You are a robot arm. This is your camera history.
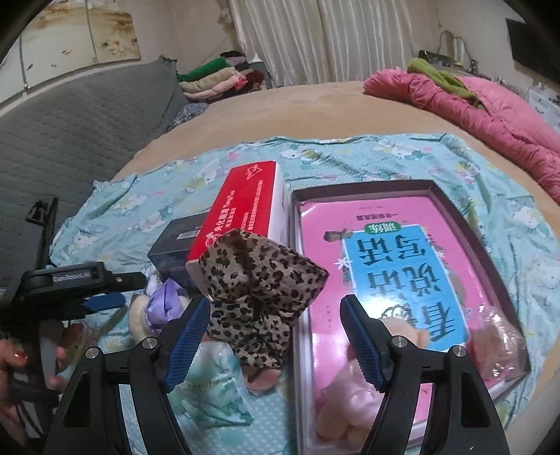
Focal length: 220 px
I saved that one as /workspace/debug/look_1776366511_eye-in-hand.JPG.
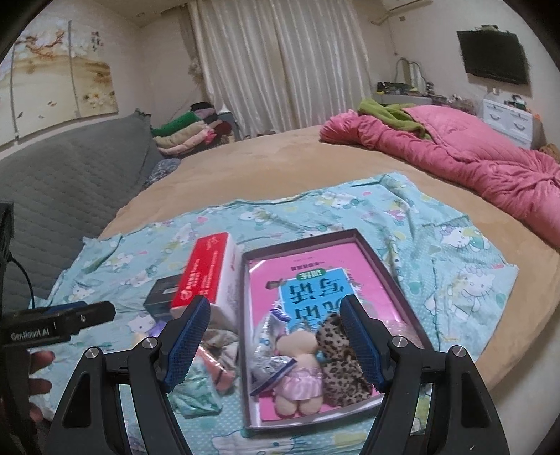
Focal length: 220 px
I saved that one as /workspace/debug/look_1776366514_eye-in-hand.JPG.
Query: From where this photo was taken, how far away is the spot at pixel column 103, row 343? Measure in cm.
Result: about 27.8 centimeters
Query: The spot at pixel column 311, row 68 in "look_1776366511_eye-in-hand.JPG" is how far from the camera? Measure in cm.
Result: about 214.4 centimeters
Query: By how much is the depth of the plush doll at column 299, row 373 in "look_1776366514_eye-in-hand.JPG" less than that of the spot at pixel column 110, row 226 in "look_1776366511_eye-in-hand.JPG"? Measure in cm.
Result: 21.8 centimeters
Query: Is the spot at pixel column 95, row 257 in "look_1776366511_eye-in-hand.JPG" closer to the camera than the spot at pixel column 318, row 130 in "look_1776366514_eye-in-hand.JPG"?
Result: yes
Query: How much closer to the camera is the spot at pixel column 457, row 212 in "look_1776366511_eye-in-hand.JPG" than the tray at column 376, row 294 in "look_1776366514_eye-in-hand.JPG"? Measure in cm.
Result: 8.1 centimeters
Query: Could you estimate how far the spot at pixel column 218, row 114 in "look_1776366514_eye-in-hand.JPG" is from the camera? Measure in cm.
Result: about 237.9 centimeters
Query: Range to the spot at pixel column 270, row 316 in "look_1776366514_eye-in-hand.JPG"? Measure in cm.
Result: about 25.4 centimeters
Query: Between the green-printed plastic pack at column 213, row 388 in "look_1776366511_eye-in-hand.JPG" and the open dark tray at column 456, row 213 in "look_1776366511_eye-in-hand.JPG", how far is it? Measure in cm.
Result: about 33.0 centimeters
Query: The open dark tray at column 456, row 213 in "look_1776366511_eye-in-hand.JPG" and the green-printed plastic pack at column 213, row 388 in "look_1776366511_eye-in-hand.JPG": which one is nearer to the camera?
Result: the green-printed plastic pack
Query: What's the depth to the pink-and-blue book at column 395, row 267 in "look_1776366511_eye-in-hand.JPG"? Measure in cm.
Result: about 21.4 centimeters
